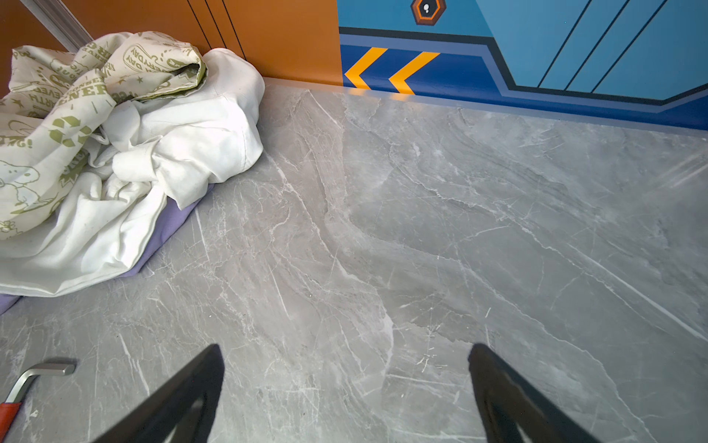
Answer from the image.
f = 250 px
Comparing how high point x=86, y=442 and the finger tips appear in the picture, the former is lower.
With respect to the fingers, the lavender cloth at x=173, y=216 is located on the left.
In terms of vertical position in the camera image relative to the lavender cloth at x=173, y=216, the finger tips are further down.
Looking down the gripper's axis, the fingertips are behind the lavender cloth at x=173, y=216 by 9 inches.
